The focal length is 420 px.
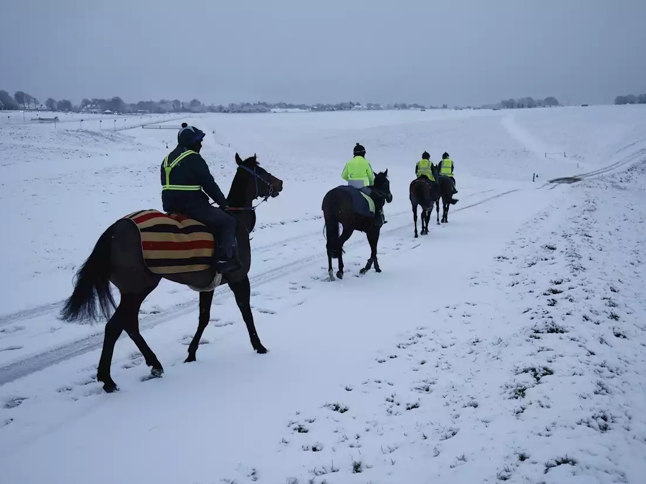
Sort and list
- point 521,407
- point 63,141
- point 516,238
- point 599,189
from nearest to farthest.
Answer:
1. point 521,407
2. point 516,238
3. point 599,189
4. point 63,141

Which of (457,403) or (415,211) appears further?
(415,211)

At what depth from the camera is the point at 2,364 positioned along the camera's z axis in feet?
18.2

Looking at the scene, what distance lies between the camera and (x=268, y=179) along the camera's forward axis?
6675 millimetres

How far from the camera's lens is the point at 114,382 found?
16.9ft

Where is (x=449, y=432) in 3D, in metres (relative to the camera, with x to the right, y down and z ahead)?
(1.25, 1.89, 4.20)

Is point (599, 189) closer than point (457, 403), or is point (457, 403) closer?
point (457, 403)

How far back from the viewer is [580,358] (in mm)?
5134

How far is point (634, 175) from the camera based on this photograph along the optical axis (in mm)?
36240

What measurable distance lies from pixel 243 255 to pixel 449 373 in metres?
3.14

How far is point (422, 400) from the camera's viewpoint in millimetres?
4881

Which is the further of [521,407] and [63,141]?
[63,141]

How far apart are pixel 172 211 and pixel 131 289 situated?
111 centimetres

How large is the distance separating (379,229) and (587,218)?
31.6 ft

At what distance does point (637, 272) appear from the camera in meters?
9.52

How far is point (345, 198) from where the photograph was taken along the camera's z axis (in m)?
9.71

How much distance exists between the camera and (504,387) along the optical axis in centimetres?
487

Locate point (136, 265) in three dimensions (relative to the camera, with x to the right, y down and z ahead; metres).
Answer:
(-2.15, 0.26, 4.92)

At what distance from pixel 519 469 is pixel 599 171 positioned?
4468cm

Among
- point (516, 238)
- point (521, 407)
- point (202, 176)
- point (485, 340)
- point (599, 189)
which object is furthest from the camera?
point (599, 189)

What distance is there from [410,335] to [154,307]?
4.54m

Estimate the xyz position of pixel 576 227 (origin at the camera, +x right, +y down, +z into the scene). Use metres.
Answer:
(8.25, -0.47, 13.74)

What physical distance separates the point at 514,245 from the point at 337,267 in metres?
5.81
